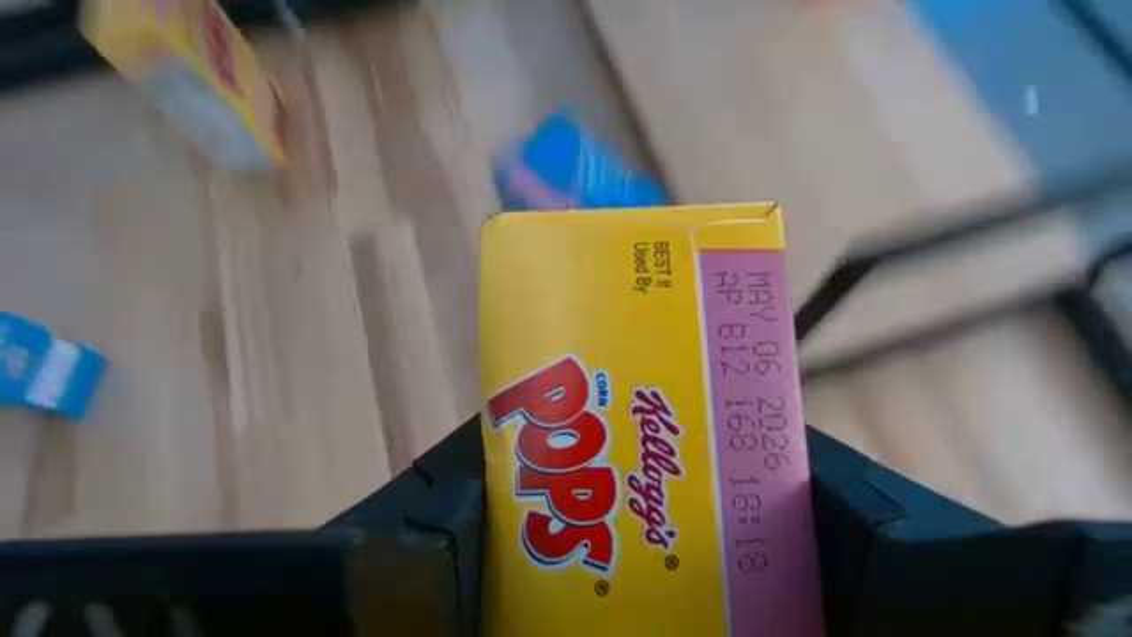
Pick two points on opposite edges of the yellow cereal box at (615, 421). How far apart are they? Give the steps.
True size ≈ 3.8 cm
Opposite edges: (483, 422), (802, 420)
Size in pixels = sqrt((802 - 483)^2 + (422 - 420)^2) = 319 px
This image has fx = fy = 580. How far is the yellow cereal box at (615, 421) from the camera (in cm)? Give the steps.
Distance from the camera = focal length * true size / size in pixels = 580 * 3.8 / 319 = 6.9 cm
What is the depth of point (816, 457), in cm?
7.7
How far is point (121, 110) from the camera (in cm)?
44.0
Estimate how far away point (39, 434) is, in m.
0.348
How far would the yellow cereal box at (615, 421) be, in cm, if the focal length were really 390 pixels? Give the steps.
Distance from the camera = focal length * true size / size in pixels = 390 * 3.8 / 319 = 4.6 cm
